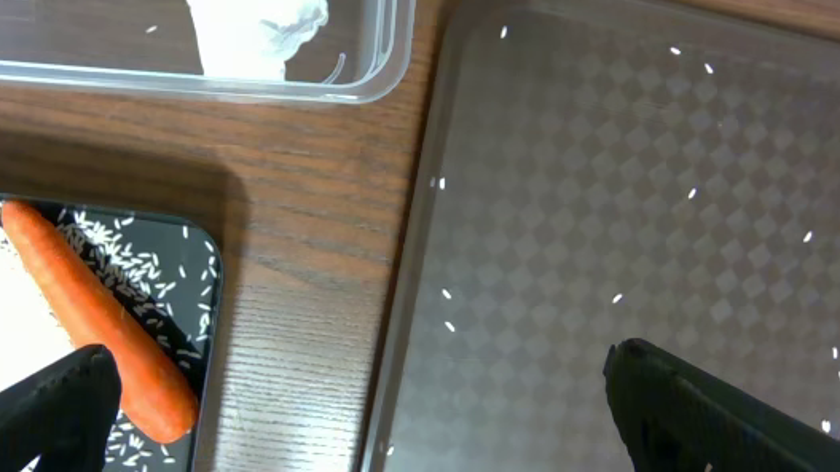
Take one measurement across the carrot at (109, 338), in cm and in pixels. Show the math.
Real size ≈ 13.9 cm
Edges: (3, 206), (185, 433)
Size in pixels = √((185 - 3)² + (433 - 206)²) = 291 px
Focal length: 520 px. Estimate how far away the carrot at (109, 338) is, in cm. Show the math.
Depth = focal length × real size / size in pixels = 520 × 13.9 / 291 = 24.8 cm
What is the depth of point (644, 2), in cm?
28.7
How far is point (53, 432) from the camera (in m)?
0.077
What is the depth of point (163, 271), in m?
0.267
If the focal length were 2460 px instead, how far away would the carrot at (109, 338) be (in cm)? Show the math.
Depth = focal length × real size / size in pixels = 2460 × 13.9 / 291 = 117.5 cm
